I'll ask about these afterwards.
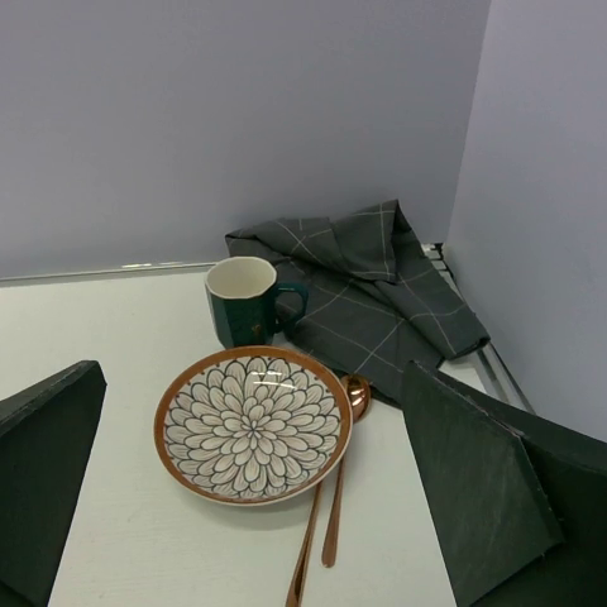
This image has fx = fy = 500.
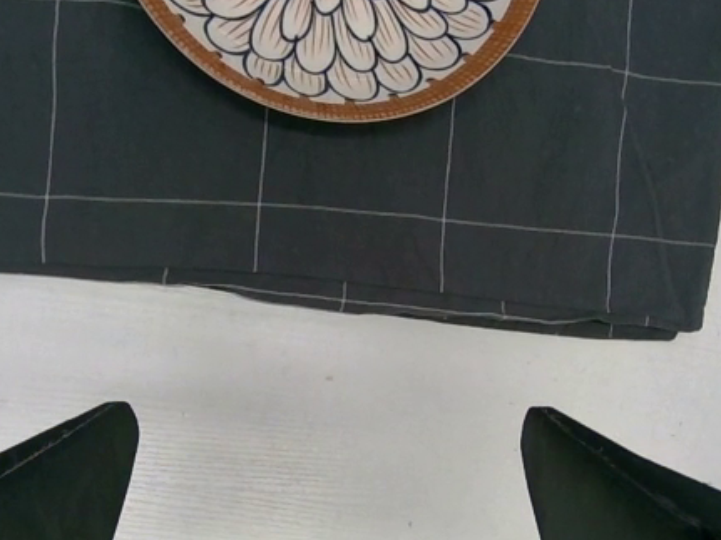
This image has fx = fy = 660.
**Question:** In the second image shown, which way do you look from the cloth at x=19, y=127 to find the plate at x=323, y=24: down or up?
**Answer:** Up

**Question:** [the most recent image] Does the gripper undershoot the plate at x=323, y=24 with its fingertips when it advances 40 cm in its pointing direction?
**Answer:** No

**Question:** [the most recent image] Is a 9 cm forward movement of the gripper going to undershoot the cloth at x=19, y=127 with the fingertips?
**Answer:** Yes

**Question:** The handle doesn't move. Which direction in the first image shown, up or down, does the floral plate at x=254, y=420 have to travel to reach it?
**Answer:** Up

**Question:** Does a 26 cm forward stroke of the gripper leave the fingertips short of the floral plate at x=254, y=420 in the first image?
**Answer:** No

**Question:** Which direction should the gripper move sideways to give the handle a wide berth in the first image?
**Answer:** Left

